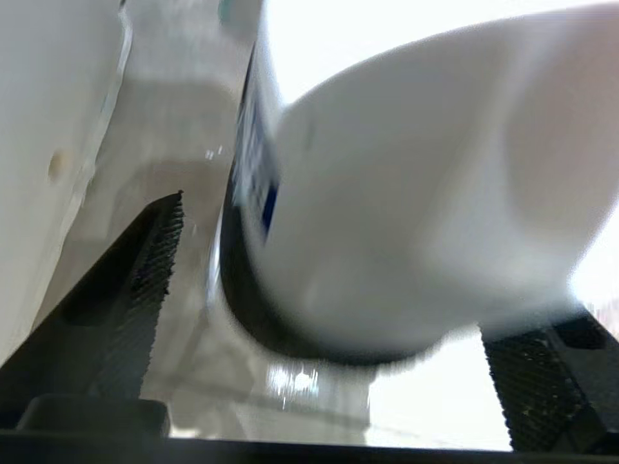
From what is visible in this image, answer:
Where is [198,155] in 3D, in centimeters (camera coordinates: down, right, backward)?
(-5.3, -7.7, -28.3)

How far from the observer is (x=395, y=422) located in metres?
0.27

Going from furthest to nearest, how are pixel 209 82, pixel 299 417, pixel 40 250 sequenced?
pixel 209 82
pixel 299 417
pixel 40 250

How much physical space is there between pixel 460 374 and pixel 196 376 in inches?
6.86

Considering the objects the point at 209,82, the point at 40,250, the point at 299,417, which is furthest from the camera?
the point at 209,82

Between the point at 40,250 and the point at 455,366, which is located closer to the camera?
the point at 40,250

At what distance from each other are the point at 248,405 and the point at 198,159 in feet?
0.54

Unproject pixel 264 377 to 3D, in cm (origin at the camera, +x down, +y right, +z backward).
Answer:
(9.0, -2.8, -25.4)

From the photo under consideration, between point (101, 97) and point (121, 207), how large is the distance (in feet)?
0.23

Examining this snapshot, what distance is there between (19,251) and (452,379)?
27.0 cm

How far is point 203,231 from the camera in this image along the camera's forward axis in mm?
268

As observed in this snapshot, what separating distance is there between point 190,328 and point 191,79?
0.18m

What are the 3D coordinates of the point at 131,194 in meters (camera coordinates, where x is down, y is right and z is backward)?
(-0.024, -0.117, -0.262)

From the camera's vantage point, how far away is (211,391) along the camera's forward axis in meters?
0.24

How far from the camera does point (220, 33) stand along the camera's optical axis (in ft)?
1.04

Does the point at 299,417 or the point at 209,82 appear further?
the point at 209,82

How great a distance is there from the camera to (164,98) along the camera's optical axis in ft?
0.94

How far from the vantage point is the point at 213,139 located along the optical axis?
0.949ft

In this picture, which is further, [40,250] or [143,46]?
[143,46]

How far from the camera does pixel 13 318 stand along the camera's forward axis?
0.644ft

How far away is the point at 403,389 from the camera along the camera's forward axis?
0.27 meters

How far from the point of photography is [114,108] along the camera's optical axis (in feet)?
0.88
